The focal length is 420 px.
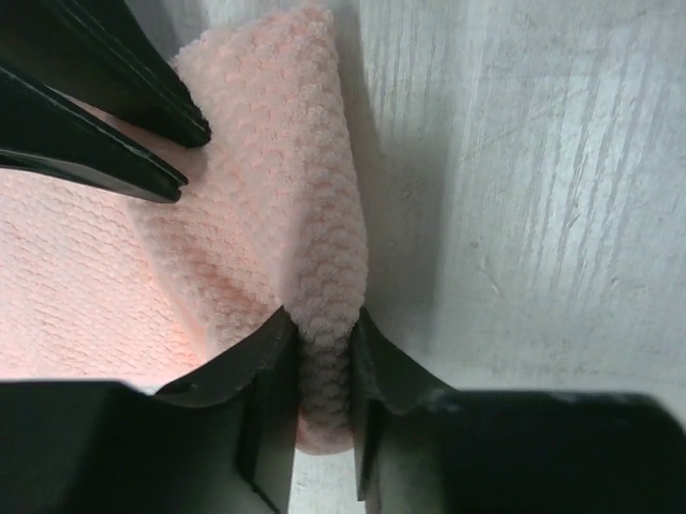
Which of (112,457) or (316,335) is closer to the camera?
(112,457)

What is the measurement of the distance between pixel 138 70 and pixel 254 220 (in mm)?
52

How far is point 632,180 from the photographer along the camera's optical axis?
0.11 meters

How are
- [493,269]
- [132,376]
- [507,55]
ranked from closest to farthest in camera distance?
[507,55]
[493,269]
[132,376]

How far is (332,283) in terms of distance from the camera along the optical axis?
0.12 meters

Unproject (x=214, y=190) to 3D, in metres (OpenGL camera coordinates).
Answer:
(-0.042, 0.024, -0.142)

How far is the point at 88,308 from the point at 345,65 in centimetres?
15.5

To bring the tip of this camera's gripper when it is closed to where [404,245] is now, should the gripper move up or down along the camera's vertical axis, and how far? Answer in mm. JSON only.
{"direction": "up", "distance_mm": 22}

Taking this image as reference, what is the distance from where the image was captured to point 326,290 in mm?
120

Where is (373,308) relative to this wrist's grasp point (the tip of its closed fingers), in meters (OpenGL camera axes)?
(0.017, 0.000, -0.002)

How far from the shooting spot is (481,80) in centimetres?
11.3

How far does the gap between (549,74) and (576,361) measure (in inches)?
3.55

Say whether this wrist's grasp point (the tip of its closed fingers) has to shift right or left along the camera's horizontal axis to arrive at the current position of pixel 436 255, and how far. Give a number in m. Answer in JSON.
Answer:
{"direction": "right", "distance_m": 0.036}

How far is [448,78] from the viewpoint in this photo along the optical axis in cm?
11.6

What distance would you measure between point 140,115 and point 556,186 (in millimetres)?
124

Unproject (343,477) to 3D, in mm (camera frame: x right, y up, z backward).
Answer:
(1, -99, -192)

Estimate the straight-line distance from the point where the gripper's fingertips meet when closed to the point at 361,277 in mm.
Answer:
29

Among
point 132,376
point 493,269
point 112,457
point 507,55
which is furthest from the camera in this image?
point 132,376

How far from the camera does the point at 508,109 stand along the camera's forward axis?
0.11 metres

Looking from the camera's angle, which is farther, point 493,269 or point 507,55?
point 493,269

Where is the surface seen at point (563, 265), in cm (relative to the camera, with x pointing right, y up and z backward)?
(6.7, -0.1, -12.7)

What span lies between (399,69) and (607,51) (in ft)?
0.17

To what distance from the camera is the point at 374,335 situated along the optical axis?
0.11m

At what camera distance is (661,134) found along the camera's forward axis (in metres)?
0.11

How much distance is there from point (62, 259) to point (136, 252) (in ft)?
0.14

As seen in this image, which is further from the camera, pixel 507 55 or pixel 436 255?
pixel 436 255

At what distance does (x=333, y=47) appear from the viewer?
11.6 centimetres
